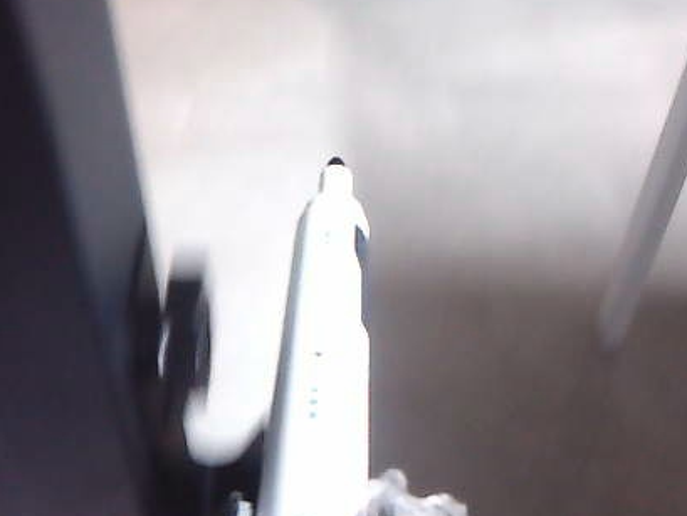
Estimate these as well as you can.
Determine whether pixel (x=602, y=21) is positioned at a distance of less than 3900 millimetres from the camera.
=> Yes
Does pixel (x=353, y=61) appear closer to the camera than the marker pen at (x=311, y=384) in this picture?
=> No
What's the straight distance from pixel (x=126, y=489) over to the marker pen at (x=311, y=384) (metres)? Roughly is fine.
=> 0.04 metres
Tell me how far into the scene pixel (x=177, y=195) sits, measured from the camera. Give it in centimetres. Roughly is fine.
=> 157 centimetres
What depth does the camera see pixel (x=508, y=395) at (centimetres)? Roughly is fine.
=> 125 centimetres
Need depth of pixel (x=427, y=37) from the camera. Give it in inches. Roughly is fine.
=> 79 inches
